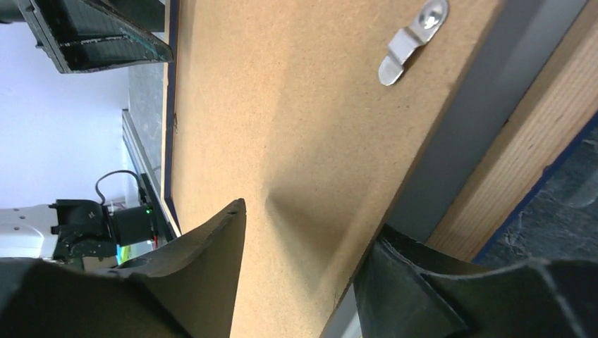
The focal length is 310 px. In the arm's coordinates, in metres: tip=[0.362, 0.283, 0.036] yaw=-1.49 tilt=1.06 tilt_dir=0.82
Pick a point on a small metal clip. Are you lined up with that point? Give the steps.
Small metal clip: at (414, 35)
Going straight down, the gripper lands at: (298, 204)
Offset right in the image ≈ 0.062 m
Offset up in the image ≈ 0.065 m
Image right, in the arm's axes = (cos(yaw), sin(yaw)) = (cos(-1.49), sin(-1.49)) = (0.081, -0.997)
Image up, in the arm's axes = (-sin(yaw), cos(yaw)) = (0.997, 0.081)
Move = offset right × image right + offset up × image up = 0.062 × (0.081, -0.997) + 0.065 × (0.997, 0.081) = (0.070, -0.057) m
New position = tip + move = (0.362, 0.283) + (0.070, -0.057) = (0.432, 0.226) m
Distance to move = √(0.070² + (-0.057)²) = 0.090 m
Lined up (within 0.02 m)? 0.090 ≥ 0.02, so no
